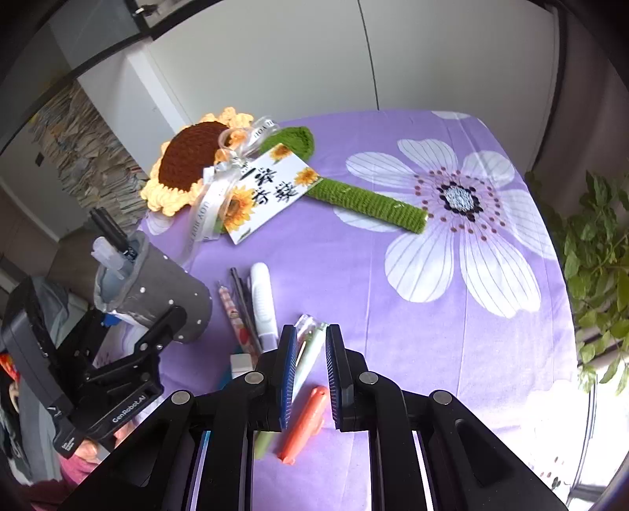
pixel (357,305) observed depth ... 7.6 inches
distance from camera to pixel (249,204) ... 9.7 inches
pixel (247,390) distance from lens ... 2.8 inches
